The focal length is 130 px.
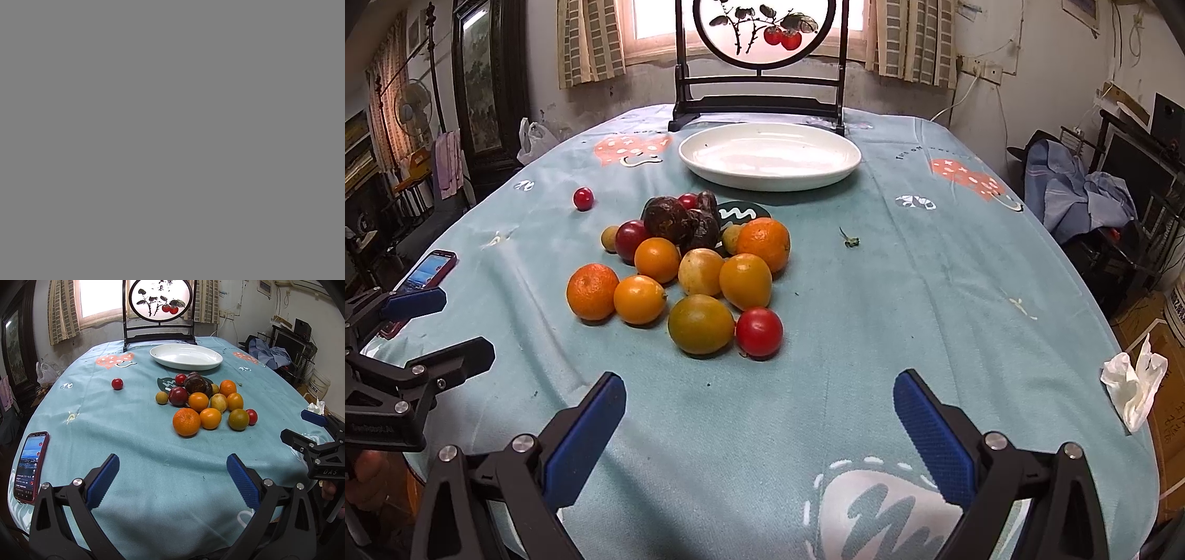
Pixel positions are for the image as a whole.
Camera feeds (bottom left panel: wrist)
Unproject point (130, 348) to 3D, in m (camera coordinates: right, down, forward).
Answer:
(-0.201, -0.321, 0.549)

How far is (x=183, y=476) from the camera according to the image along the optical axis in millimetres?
157

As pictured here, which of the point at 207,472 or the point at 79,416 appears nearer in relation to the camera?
the point at 207,472

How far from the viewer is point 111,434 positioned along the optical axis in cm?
19.8

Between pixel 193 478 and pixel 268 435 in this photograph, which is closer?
pixel 193 478

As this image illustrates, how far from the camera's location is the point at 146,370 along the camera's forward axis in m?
0.37

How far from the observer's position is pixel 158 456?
6.85 inches

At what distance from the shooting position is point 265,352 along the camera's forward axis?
0.93m

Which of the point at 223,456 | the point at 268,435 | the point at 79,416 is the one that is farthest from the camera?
the point at 79,416

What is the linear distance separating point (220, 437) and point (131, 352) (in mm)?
486

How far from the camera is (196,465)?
16.3cm

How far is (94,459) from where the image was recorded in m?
0.17

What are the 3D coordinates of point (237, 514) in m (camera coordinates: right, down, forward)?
(0.078, 0.117, 0.112)

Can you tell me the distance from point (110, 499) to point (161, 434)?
12.6 centimetres

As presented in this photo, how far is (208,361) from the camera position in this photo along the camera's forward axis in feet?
1.46

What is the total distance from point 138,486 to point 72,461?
12.0 cm

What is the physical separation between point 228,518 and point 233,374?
1.319ft
